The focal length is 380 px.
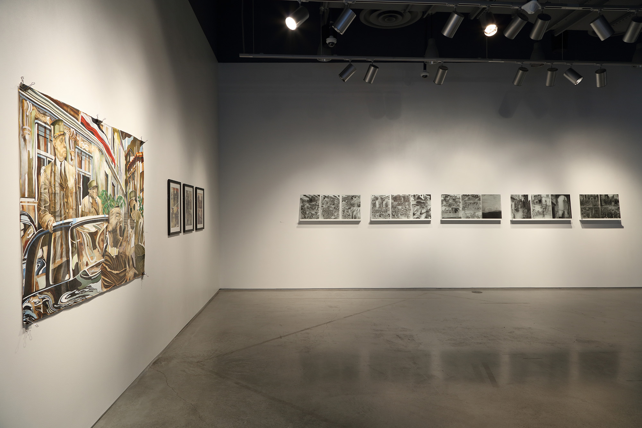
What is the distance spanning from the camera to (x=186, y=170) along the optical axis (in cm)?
519

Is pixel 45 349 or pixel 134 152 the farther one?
pixel 134 152

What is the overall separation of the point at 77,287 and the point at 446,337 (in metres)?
4.01

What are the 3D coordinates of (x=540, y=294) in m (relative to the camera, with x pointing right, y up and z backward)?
(4.17, -1.53, -7.19)

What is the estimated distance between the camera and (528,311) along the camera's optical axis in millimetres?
5934

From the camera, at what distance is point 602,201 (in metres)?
7.75

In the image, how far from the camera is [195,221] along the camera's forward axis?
221 inches

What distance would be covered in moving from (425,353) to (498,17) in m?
6.96

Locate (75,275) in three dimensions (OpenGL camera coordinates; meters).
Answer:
(-1.59, -0.40, -2.46)

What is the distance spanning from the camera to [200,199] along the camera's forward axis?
5.99m

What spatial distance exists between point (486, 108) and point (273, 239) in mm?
5101

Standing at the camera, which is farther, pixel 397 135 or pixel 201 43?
pixel 397 135

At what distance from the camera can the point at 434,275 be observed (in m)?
7.70

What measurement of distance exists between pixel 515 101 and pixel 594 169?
84.3 inches

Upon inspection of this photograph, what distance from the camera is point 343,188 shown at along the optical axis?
770 cm

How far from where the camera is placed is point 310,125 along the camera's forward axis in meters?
7.71

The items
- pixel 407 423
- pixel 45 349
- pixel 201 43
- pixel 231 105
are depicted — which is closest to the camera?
pixel 45 349

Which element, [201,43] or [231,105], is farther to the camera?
[231,105]

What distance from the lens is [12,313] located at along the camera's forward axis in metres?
1.93

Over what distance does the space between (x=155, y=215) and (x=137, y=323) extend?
1100mm

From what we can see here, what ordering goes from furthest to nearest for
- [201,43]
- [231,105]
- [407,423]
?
[231,105]
[201,43]
[407,423]

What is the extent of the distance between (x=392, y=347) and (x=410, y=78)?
18.3ft

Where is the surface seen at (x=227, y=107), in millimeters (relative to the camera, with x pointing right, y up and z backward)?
(-1897, 2153, -7660)
